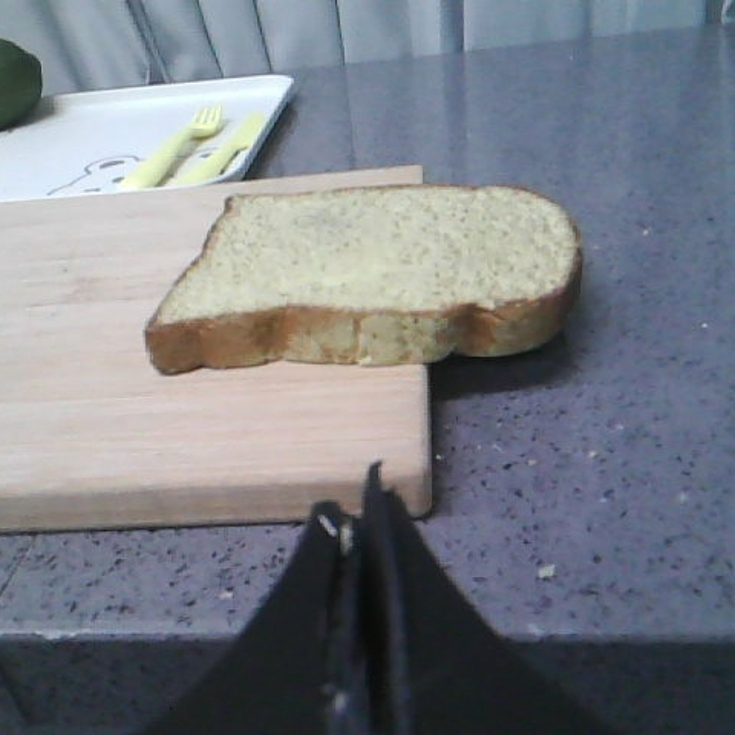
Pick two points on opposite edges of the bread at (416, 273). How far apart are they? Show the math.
True size: about 14.2 cm
Edges: (176, 283), (581, 267)
Size in pixels = sqrt((581 - 176)^2 + (283 - 267)^2) = 405 px
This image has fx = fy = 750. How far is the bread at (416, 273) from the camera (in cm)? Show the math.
Distance = focal length * true size / size in pixels = 750 * 14.2 / 405 = 26.3 cm
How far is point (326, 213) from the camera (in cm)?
31.8
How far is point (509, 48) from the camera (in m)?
0.704
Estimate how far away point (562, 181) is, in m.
0.406
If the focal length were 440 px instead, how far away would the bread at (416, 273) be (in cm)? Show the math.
Distance = focal length * true size / size in pixels = 440 * 14.2 / 405 = 15.4 cm
